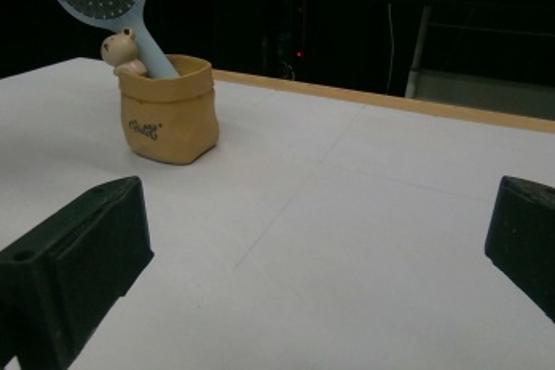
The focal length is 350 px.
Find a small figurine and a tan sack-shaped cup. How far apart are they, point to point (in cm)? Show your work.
Small figurine: at (118, 48), depth ≈ 26.4 cm
Tan sack-shaped cup: at (169, 123), depth ≈ 27.8 cm
Offset in the image plane ≈ 6.6 cm
Depth offset = 27.8 - 26.4 = 1.4 cm
Straight-line distance = √(offset in the image plane² + depth offset²) = √(6.6² + 1.4²) = 6.7 cm
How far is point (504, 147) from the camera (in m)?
0.32
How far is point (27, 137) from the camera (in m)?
0.35
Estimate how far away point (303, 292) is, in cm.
18.8
